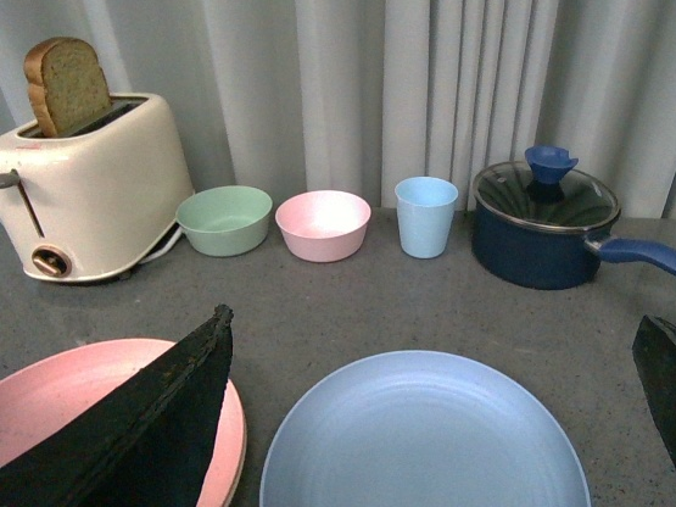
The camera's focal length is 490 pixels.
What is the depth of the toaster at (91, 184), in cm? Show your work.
True size: about 15.7 cm
Edge pixels: (74, 132), (121, 273)
Apparent size = sqrt((121 - 74)^2 + (273 - 132)^2) = 149 px
Depth = focal length * true size / apparent size = 490 * 15.7 / 149 = 51.6 cm
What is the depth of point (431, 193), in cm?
62.4
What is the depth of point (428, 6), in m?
0.542
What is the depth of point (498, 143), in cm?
64.2
